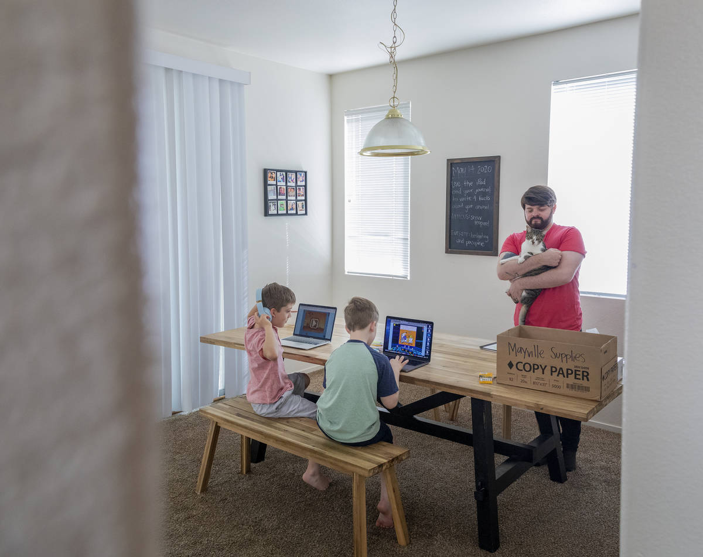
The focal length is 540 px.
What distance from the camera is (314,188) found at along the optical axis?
5504 mm

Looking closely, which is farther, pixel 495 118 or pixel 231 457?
pixel 495 118

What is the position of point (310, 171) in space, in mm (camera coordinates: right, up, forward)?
(-409, 1072, 5438)

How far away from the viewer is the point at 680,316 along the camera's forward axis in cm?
112

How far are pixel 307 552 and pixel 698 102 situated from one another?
2297 mm

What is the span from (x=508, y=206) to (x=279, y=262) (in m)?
2.16

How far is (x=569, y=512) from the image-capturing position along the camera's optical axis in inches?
111

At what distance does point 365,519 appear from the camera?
2352 mm

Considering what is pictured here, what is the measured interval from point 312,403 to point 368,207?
9.47 ft

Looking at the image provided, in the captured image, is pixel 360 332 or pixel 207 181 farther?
pixel 207 181

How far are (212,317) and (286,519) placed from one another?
2.18 meters

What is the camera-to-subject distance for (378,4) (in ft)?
11.8

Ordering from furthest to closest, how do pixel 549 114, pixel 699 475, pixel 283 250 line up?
pixel 283 250 → pixel 549 114 → pixel 699 475

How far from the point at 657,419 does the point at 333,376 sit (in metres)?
1.57

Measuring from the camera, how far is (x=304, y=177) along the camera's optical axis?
534 centimetres

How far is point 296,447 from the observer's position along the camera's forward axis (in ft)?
8.44

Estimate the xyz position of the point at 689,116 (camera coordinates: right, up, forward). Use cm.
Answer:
(67, 32, 108)

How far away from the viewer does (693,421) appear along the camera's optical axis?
1110 millimetres

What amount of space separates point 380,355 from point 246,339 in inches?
30.9

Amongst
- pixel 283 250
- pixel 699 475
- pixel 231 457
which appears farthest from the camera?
pixel 283 250

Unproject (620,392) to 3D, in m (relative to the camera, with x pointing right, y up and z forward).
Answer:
(1.15, -0.49, 2.32)

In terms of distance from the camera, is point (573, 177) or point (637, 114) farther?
point (573, 177)

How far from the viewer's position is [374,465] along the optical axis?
230 centimetres
